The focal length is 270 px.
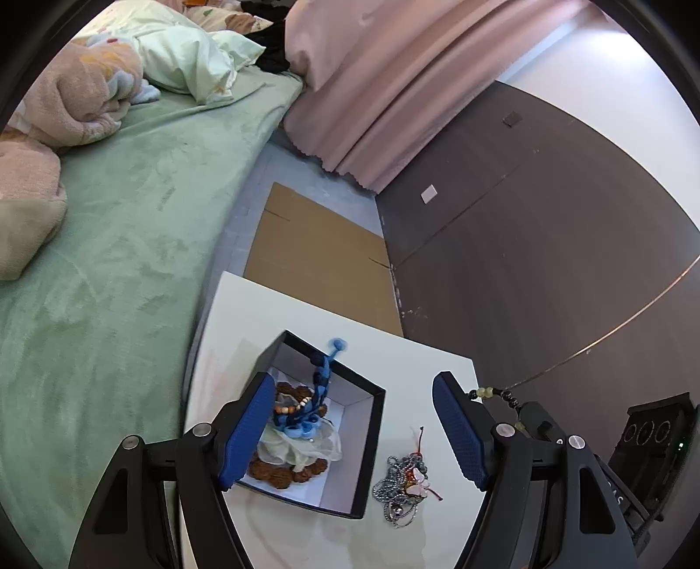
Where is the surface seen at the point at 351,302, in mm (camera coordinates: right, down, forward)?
(-4, -6, 1034)

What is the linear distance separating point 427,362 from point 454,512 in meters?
0.226

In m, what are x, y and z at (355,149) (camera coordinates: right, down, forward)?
(0.019, -0.871, 1.338)

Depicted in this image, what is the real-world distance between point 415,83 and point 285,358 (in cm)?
145.7

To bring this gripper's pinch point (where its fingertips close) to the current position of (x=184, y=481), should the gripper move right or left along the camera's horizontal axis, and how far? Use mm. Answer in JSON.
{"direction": "left", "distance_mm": 44}

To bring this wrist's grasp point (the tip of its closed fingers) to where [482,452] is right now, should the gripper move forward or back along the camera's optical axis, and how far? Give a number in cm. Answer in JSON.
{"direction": "back", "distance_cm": 6.6}

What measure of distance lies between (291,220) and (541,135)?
115.0 centimetres

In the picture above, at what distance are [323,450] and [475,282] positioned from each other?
867 mm

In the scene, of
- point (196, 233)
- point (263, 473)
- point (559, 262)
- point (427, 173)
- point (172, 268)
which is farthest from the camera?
point (427, 173)

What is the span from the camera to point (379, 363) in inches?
12.63

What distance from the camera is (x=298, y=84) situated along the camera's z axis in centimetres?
85.8

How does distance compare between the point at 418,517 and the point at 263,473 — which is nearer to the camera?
the point at 263,473

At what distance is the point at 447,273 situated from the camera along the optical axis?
3.345 feet

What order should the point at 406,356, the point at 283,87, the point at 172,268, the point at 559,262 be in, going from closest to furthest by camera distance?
1. the point at 172,268
2. the point at 406,356
3. the point at 559,262
4. the point at 283,87

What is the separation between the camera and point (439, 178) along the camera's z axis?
48.20 inches

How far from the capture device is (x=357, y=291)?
1087mm

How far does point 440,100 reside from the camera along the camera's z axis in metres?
1.076

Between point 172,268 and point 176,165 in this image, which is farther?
point 176,165

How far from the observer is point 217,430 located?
0.235ft

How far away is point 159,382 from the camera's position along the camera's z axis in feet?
0.540

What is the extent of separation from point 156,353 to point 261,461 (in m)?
0.118

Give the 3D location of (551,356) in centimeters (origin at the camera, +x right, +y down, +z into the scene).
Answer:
(55.6, 14.7, 59.0)

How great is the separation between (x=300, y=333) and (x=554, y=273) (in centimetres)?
77.8

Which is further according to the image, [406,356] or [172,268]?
[406,356]

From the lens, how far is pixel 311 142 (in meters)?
1.315

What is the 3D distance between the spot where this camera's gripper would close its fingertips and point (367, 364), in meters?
0.181

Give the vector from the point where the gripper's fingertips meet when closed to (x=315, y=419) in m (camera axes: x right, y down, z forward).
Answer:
(-0.029, 0.056, 0.068)
